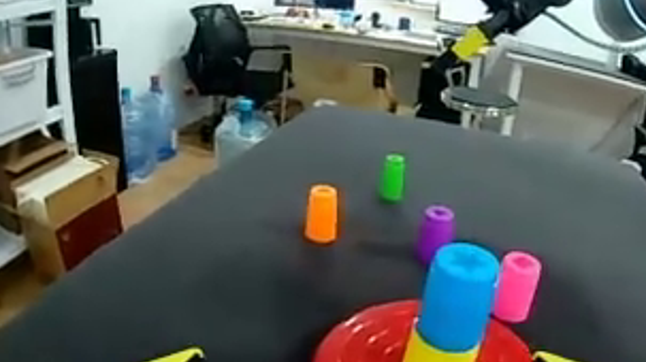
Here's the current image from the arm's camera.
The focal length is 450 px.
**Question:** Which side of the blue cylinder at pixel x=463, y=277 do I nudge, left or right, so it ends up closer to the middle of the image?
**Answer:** Right

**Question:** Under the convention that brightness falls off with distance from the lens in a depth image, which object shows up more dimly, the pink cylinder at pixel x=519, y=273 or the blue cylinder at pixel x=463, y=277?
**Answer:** The pink cylinder

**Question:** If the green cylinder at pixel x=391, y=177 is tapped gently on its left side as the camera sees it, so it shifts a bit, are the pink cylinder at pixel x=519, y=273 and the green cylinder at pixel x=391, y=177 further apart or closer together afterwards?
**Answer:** Closer together

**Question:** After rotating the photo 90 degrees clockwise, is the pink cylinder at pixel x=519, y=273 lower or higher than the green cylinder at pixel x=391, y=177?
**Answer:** Lower

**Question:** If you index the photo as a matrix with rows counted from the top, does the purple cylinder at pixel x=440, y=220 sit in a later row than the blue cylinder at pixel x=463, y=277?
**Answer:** No

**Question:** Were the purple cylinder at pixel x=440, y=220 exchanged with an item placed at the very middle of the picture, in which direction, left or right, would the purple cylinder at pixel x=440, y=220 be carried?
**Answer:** Left

